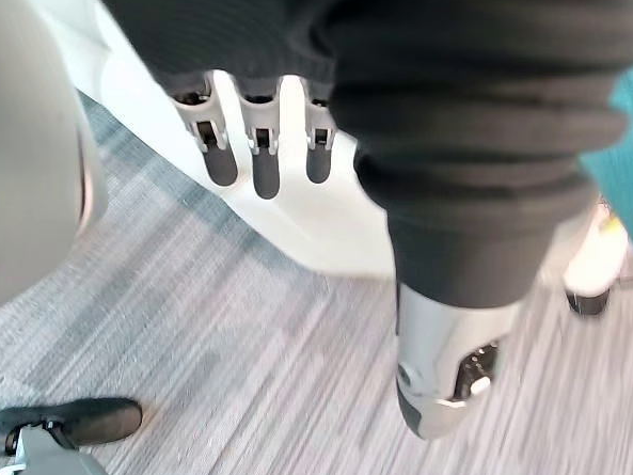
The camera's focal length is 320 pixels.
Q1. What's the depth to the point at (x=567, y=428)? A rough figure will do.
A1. roughly 114 cm

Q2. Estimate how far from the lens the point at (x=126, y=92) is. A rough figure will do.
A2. roughly 44 cm

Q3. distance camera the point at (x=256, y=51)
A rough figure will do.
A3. roughly 7 cm

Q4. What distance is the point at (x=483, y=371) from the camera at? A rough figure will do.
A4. roughly 7 cm

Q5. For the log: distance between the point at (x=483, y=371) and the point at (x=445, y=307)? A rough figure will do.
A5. roughly 2 cm

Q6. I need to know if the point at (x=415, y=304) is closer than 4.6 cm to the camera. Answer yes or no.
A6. no

